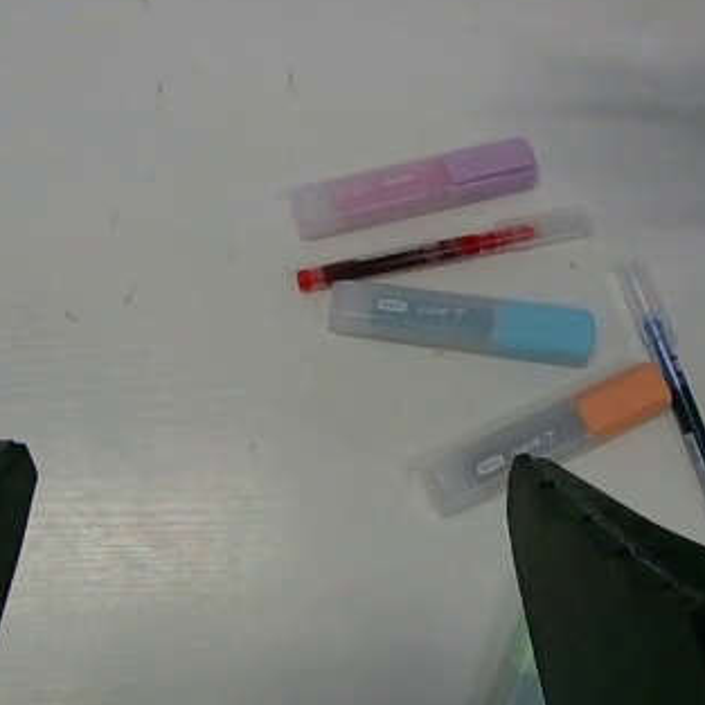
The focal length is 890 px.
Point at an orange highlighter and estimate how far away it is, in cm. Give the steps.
Location: (467, 474)
Opposite edges: (426, 492), (663, 377)
Size in the image = sqrt((663 - 426)^2 + (492 - 377)^2) = 263 px
Real size ≈ 11.6 cm
Depth = focal length * real size / size in the image = 890 * 11.6 / 263 = 39.3 cm
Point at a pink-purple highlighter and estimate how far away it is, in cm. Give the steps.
Location: (496, 170)
Opposite edges: (293, 215), (535, 162)
Size in the image = sqrt((535 - 293)^2 + (215 - 162)^2) = 248 px
Real size ≈ 11.4 cm
Depth = focal length * real size / size in the image = 890 * 11.4 / 248 = 40.9 cm
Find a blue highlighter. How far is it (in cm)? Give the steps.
Location: (552, 334)
Opposite edges: (332, 304), (596, 340)
Size in the image = sqrt((596 - 332)^2 + (340 - 304)^2) = 266 px
Real size ≈ 11.6 cm
Depth = focal length * real size / size in the image = 890 * 11.6 / 266 = 38.8 cm
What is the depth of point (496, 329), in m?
0.385
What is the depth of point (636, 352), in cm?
40.2
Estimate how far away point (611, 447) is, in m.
0.390
